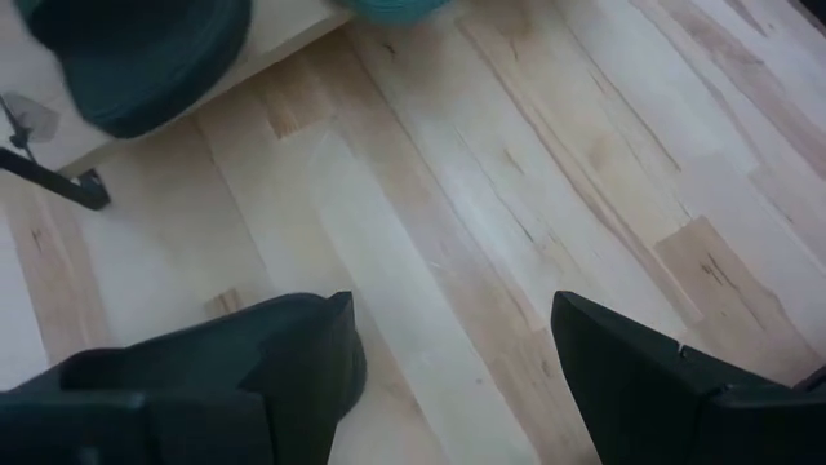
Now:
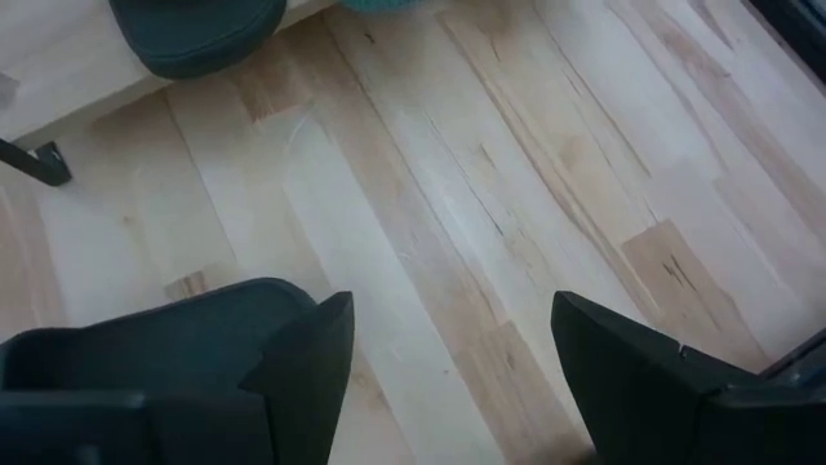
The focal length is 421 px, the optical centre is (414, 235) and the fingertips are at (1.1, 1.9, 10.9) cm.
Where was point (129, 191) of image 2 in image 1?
[165, 212]
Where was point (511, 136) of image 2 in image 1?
[537, 139]
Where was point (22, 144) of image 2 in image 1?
[65, 173]
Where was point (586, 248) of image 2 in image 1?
[619, 250]
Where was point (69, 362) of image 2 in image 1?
[116, 382]
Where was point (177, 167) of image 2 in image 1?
[209, 186]
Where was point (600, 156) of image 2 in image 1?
[629, 155]
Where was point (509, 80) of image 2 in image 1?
[531, 82]
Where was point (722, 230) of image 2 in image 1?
[760, 224]
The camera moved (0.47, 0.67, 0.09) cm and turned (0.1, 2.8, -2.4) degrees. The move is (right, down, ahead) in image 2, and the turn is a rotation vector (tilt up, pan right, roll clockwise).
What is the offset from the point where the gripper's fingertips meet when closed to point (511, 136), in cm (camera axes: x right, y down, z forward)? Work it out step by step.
In image 1: (537, 139)
Lens distortion: small
Corrected for the turn = (537, 139) rotated by (-0.1, -2.8, 2.4) degrees = (519, 146)
Shift in y = 146 - 136 = 10 px
Pixels from centre = 146 - 235 = -89 px
Depth = (focal length * move down - pixels from centre * move ahead) / shift = (421 * 0.67 - (-89) * 0.09) / 10 = (282.07 - (-8.01)) / 10 = 290.08 / 10 = 29.0 cm
Right of the camera = (x - centre x) * depth / focal length = (511 - 414) * 29.0 / 421 = 6.7 cm
Down from the camera = (y - centre y) * depth / focal length = (136 - 235) * 29.0 / 421 = -6.8 cm
Offset = (right, down, depth) - fingertips = (6.7, -6.8, 29.0) - (1.1, 1.9, 10.9) = (5.6, -8.7, 18.1) cm
If I closed now, would that point be between the fingertips? no
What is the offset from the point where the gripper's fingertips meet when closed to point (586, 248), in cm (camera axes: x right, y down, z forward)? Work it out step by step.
In image 1: (619, 250)
Lens distortion: small
Corrected for the turn = (619, 250) rotated by (-0.1, -2.8, 2.4) degrees = (593, 258)
Shift in y = 258 - 248 = 10 px
Pixels from centre = 258 - 235 = 23 px
Depth = (focal length * move down - pixels from centre * move ahead) / shift = (421 * 0.67 - 23 * 0.09) / 10 = (282.07 - 2.07) / 10 = 280 / 10 = 28.0 cm
Right of the camera = (x - centre x) * depth / focal length = (586 - 414) * 28.0 / 421 = 11.4 cm
Down from the camera = (y - centre y) * depth / focal length = (248 - 235) * 28.0 / 421 = 0.9 cm
Offset = (right, down, depth) - fingertips = (11.4, 0.9, 28.0) - (1.1, 1.9, 10.9) = (10.3, -1.0, 17.1) cm
If I closed now, would that point be between the fingertips? no
